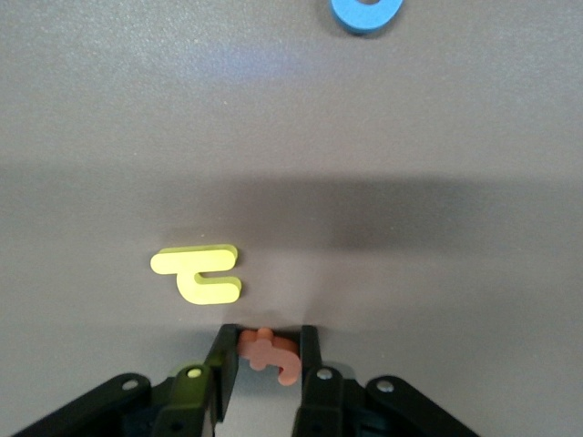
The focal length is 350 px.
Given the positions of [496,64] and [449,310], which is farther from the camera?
[449,310]

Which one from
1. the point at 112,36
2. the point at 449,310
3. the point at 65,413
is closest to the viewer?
the point at 65,413

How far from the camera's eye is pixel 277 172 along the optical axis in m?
0.137

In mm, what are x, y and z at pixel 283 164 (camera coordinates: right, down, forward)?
(-4, -22, 137)

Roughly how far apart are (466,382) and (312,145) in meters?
0.131

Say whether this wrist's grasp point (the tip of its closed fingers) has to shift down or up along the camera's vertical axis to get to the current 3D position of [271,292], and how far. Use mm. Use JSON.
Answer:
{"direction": "up", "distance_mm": 29}

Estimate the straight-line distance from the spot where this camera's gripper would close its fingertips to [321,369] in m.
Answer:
0.050

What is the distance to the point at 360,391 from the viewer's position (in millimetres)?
115

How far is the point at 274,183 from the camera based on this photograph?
139 millimetres

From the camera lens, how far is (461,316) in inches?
6.07

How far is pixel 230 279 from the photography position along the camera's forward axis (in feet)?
0.481

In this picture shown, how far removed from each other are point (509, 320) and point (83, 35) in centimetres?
20.6

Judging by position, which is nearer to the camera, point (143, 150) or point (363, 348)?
point (143, 150)

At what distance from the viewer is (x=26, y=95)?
129mm

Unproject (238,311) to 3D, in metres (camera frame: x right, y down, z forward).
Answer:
(-0.024, 0.040, 0.153)

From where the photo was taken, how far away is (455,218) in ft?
0.469

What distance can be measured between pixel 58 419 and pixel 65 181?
0.085 m

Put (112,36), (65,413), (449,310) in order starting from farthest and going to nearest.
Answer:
(449,310) → (112,36) → (65,413)

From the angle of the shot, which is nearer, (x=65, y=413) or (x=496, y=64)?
(x=65, y=413)

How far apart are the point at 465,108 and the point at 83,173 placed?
14.9cm

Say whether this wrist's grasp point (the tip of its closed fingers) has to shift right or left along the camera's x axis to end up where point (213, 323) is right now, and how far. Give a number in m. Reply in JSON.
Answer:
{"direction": "left", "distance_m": 0.024}

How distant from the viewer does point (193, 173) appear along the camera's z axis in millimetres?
137

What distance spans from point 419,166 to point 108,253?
0.429ft

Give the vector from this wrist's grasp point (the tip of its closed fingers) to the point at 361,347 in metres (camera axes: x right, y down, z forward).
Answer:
(0.041, -0.003, -0.006)

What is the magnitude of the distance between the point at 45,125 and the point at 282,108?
90mm

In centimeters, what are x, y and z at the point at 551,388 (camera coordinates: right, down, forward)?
(12.1, 7.9, 16.4)

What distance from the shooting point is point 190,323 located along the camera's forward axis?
0.505 ft
